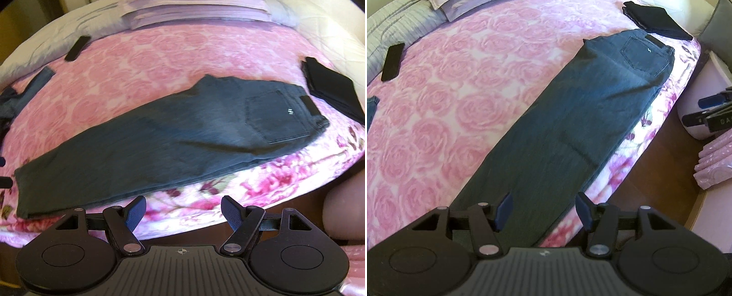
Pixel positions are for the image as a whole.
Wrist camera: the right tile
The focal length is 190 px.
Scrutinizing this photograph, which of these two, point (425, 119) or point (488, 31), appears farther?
point (488, 31)

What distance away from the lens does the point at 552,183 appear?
32.3cm

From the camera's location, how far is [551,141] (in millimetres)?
356

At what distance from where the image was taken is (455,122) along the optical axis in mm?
363

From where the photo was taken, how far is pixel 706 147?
861mm

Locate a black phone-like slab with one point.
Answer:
[393, 61]

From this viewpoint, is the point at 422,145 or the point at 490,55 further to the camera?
the point at 490,55

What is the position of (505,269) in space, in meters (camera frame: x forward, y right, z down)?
(0.051, -0.014, 0.039)

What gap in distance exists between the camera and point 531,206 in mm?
305

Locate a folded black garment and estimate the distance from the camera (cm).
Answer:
(657, 21), 58.8 cm

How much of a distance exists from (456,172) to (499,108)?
0.16m

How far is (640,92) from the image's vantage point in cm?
41.4

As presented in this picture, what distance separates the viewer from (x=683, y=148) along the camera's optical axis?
995 mm

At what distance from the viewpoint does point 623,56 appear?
1.513ft

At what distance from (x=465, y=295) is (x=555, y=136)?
331 mm

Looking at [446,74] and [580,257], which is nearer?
[580,257]

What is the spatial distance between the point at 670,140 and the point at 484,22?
1.17 m

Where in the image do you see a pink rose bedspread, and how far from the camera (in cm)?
[447,103], 38.2 cm

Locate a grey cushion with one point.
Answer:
[725,32]

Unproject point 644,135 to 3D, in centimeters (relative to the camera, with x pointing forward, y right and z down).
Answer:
(38.8, 21.4, -3.0)
